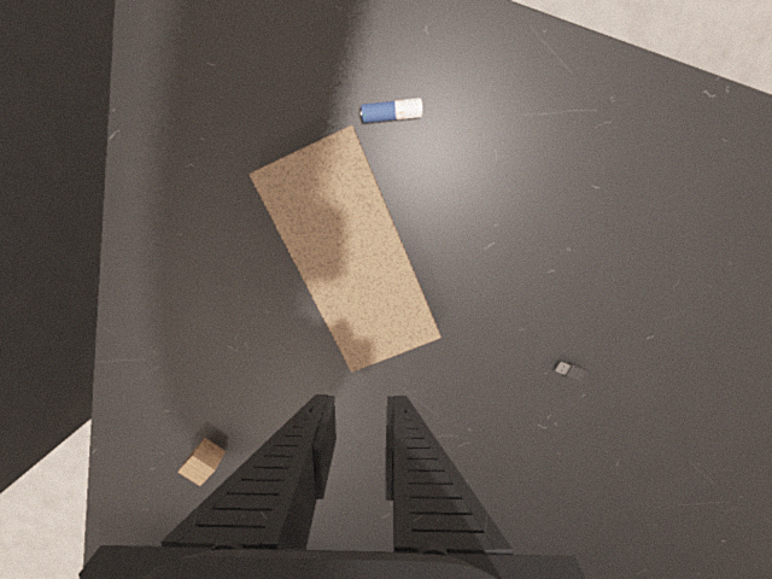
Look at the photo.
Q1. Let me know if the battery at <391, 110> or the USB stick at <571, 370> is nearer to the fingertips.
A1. The battery

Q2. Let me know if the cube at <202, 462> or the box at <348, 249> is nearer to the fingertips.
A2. The box

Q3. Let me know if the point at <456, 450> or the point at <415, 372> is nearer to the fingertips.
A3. The point at <415, 372>

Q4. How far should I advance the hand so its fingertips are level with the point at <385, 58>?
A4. 9 in

